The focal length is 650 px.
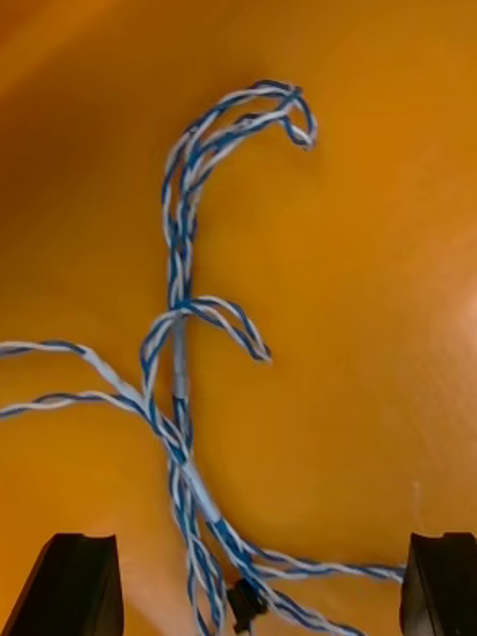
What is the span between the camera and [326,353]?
0.159 meters

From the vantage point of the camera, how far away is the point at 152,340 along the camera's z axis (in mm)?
159

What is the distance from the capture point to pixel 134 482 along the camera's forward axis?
0.560ft

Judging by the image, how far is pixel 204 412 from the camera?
16.4 centimetres

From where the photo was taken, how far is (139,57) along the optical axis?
138mm

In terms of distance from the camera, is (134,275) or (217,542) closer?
(134,275)

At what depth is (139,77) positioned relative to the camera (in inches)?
5.50

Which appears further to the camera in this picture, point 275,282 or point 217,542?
point 217,542

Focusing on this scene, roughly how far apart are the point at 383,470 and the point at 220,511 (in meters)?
0.043

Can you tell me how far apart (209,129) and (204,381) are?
2.41 inches

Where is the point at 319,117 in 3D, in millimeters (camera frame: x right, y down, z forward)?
(19, -46, 142)

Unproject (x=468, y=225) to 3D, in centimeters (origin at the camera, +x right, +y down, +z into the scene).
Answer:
(5.5, -2.2, 14.9)

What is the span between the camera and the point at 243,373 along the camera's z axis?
0.161 meters

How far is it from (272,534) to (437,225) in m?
0.091

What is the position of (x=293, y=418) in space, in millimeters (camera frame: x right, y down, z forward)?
(14, 25, 165)

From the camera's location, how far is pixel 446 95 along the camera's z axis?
0.460 ft

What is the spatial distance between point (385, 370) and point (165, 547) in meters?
0.074

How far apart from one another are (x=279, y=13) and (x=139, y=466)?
4.52 inches

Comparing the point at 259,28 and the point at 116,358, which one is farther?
the point at 116,358

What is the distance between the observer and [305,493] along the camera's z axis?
0.171 meters

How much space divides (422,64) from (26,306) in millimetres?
109
